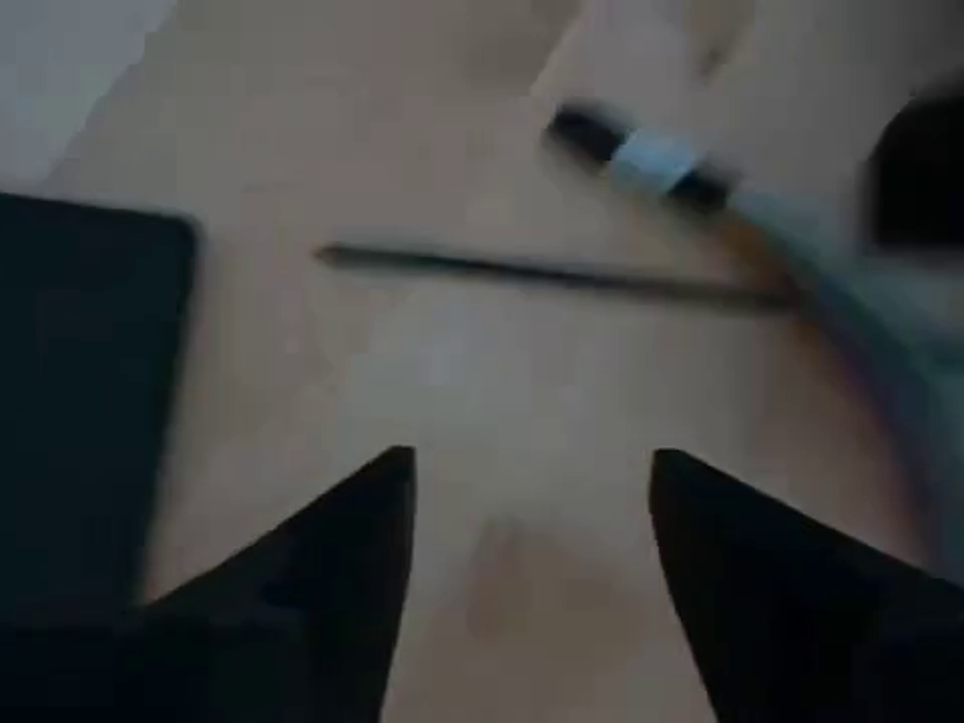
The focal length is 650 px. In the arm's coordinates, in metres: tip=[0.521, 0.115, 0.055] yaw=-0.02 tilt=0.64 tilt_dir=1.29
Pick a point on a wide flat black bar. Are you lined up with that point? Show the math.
Wide flat black bar: at (35, 392)
Where the gripper would land if it went straight down: (474, 491)
Offset right in the picture ~ -0.099 m
Offset up in the picture ~ 0.019 m
Picture right, in the arm's axes = (cos(yaw), sin(yaw)) = (cos(-0.02), sin(-0.02)) = (1.000, -0.020)
Picture up, in the arm's axes = (-sin(yaw), cos(yaw)) = (0.020, 1.000)
Move = offset right * picture right + offset up * picture up = -0.099 * (1.000, -0.020) + 0.019 * (0.020, 1.000) = (-0.099, 0.021) m
Goal = tip + move = (0.521, 0.115) + (-0.099, 0.021) = (0.422, 0.136) m
Length of the move = sqrt((-0.099)**2 + 0.021**2) = 0.101 m
Lined up (within 0.02 m)? 0.101 >= 0.02, so no
